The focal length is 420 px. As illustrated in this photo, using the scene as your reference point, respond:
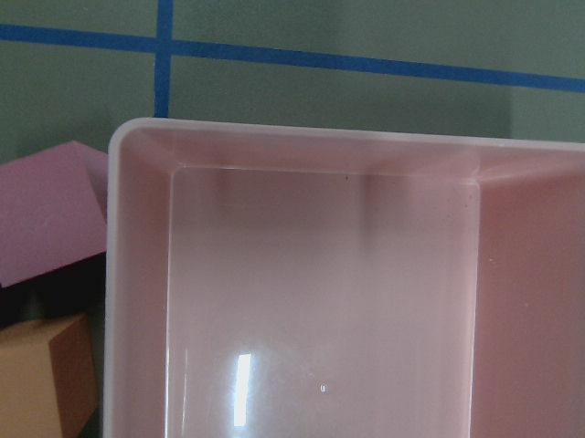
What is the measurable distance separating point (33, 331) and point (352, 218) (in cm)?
21.2

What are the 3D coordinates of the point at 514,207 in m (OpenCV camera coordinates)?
(0.148, -0.007, 0.281)

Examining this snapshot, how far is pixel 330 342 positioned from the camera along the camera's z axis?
300 millimetres

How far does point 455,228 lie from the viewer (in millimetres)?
309

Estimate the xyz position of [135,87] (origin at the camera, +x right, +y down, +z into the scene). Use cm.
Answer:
(-10.3, -8.6, 27.8)

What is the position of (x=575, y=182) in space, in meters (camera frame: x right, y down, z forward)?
(0.160, -0.020, 0.237)

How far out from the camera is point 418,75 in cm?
30.4

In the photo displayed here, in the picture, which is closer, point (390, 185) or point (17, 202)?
point (17, 202)

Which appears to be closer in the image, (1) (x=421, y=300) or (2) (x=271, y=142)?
(2) (x=271, y=142)

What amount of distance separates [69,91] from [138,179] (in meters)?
0.109

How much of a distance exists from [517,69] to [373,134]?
0.634ft

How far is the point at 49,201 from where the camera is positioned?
8.62 inches

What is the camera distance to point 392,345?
0.306m

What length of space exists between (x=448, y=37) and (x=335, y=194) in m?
0.142

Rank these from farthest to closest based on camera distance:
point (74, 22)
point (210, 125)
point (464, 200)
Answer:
point (464, 200) → point (74, 22) → point (210, 125)

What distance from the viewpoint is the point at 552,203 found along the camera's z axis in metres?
0.252

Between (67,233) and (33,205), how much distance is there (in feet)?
0.071

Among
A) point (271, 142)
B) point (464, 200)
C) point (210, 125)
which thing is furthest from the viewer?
point (464, 200)

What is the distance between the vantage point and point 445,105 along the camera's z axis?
12.12 inches

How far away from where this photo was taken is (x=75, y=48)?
272 mm

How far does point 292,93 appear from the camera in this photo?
0.292 meters

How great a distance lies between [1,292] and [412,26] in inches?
12.98

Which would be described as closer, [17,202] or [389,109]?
[17,202]
